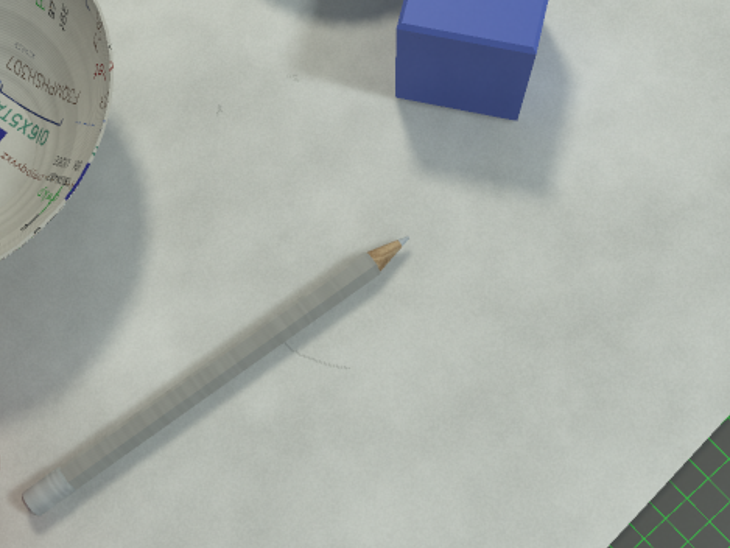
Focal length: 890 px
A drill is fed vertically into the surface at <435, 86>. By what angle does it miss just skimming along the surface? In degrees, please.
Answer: 0
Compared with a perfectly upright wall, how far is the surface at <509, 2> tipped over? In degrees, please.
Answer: 90
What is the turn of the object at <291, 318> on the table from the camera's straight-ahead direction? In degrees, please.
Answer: 58
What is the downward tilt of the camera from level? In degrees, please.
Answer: 71
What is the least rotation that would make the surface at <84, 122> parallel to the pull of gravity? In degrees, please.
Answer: 44
